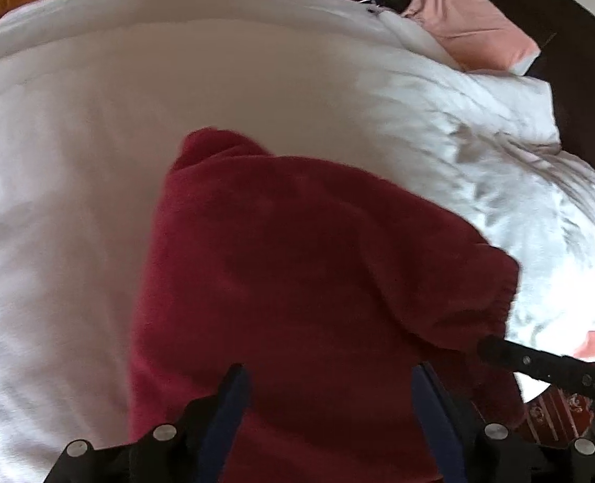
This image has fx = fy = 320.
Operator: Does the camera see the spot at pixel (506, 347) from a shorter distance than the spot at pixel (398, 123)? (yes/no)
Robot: yes
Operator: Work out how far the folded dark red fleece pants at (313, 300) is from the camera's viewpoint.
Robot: 20.1 cm
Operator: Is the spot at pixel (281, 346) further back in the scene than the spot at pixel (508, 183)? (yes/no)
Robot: no
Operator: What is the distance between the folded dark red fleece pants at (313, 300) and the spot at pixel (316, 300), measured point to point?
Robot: 0.2 cm
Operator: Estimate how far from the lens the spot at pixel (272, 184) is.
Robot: 21.7 cm
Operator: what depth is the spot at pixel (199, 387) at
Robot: 17.0 cm
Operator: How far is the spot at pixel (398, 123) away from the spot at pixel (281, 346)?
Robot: 41.6 cm
